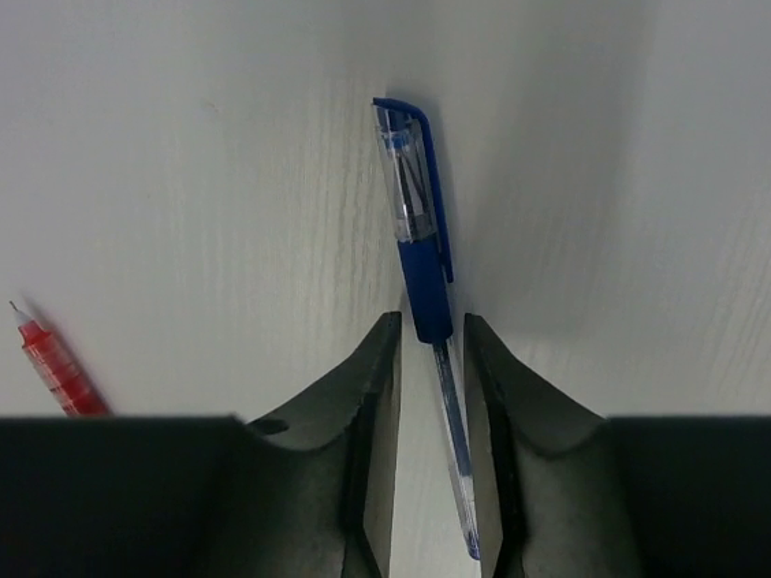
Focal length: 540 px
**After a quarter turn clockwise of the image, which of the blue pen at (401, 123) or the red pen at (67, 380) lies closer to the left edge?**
The red pen

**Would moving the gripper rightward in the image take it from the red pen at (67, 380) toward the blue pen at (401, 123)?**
Yes

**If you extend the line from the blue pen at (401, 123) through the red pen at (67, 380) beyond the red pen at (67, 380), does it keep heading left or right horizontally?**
Left

